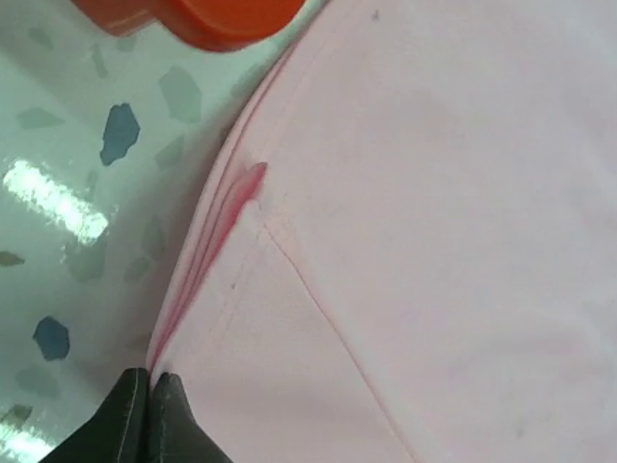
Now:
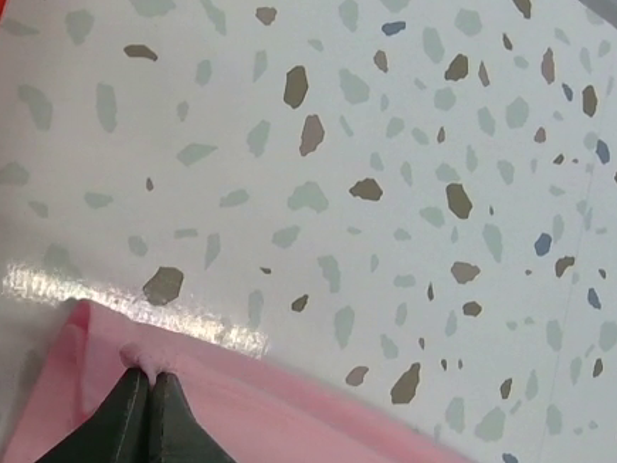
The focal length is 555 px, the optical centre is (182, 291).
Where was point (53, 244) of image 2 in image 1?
out of view
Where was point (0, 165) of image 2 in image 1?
out of view
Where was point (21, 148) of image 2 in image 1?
out of view
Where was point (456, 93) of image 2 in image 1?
out of view
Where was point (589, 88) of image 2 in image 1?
out of view
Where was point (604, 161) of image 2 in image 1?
out of view
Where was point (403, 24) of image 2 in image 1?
out of view
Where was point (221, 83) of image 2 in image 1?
out of view
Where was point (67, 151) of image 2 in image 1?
out of view
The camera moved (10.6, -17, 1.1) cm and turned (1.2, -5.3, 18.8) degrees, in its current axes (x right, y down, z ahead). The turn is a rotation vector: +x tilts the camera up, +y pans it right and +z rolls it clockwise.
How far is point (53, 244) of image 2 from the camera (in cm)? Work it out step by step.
In image 1: out of view, so can't triangulate
Depth by eye ≈ 21.1 cm
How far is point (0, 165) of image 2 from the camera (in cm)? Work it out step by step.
In image 1: out of view, so can't triangulate
Depth by eye ≈ 20.4 cm
